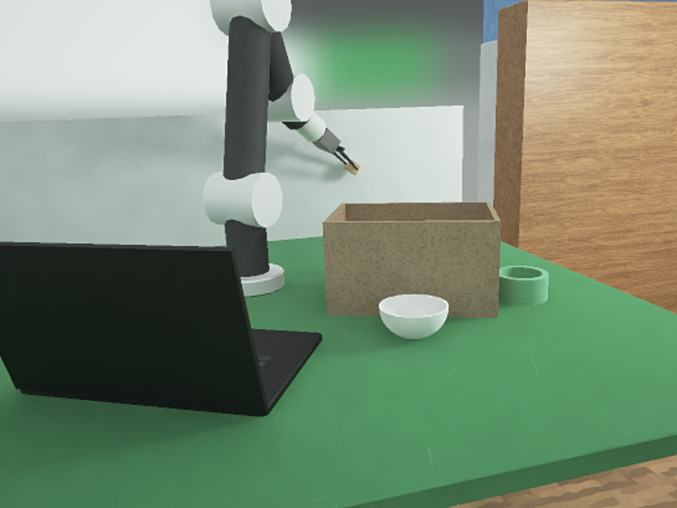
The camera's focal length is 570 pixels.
(1) I'd like to know the distance between the laptop @ column 131, row 326 and point column 283, row 231. (in cm)
Solution: 97.6 cm.
(2) I'd like to know the distance between point column 493, row 225 and the bowl @ column 414, row 308. (in cm)
Solution: 19.2 cm.
(3) I'd like to know the distance between point column 590, row 241 and point column 656, row 294. (in cm)
Solution: 40.2 cm.
(4) I'd like to know the distance between point column 99, row 390 and point column 298, row 297. (in cm)
Solution: 45.8 cm.
